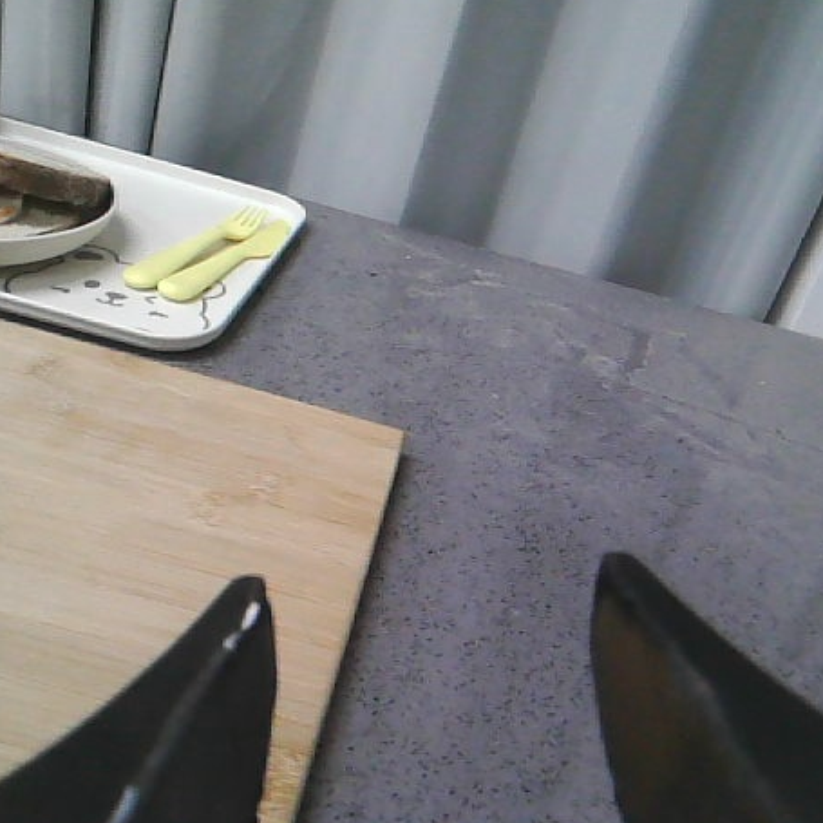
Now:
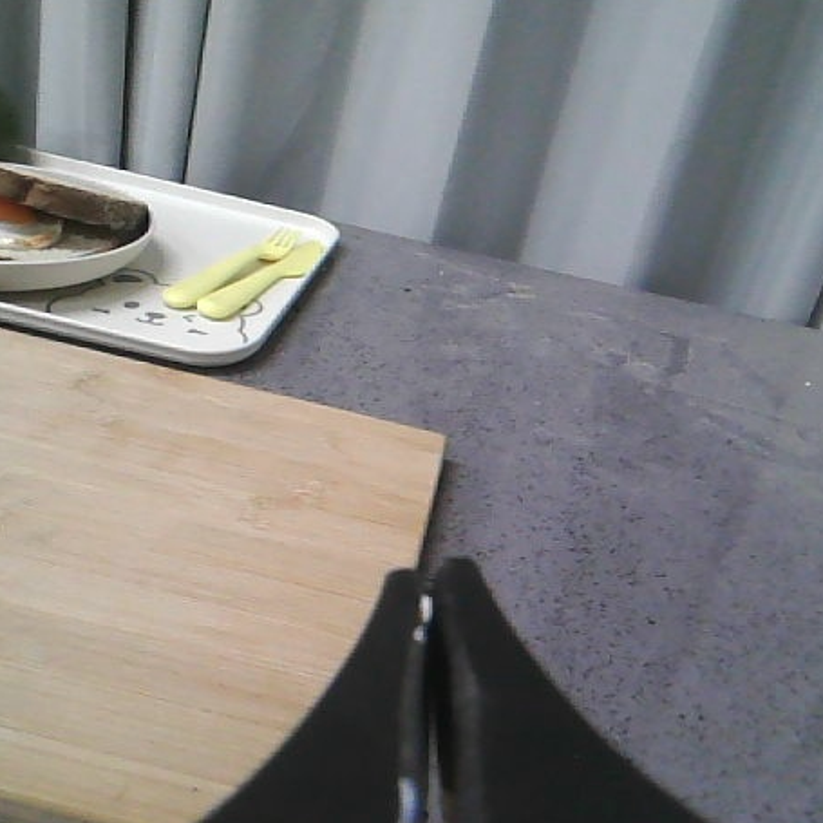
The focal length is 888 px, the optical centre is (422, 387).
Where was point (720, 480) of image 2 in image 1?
[670, 479]
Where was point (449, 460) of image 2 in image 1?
[406, 455]
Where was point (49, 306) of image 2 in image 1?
[7, 284]
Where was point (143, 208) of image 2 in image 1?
[106, 185]
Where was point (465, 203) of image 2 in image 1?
[435, 186]
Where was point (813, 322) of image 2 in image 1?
[770, 317]
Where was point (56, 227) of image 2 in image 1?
[16, 201]
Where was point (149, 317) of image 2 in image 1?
[109, 297]
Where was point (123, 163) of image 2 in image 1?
[88, 130]
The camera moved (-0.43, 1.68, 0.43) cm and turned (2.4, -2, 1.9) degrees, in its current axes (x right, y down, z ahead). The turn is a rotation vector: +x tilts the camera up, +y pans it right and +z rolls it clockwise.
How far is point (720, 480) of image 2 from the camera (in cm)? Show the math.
In image 1: (670, 479)
Lens distortion: small
Without the rotation = (670, 479) rotated by (-2.4, 2, -1.9) degrees = (709, 509)
Parallax in y = 509 - 480 = 29 px
Pixels from centre = 509 - 387 = 122 px
Depth = (focal length * move down - pixels from centre * move ahead) / parallax = (888 * 1.68 - 122 * 0.43) / 29 = (1491.84 - 52.46) / 29 = 1439.38 / 29 = 49.6 cm
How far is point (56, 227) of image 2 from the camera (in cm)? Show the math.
In image 1: (16, 201)
Lens distortion: small
Without the rotation = (16, 201) rotated by (-2.4, 2, -1.9) degrees = (51, 255)
Parallax in y = 255 - 227 = 28 px
Pixels from centre = 255 - 387 = -132 px
Depth = (focal length * move down - pixels from centre * move ahead) / parallax = (888 * 1.68 - (-132) * 0.43) / 28 = (1491.84 - (-56.76)) / 28 = 1548.6 / 28 = 55.3 cm
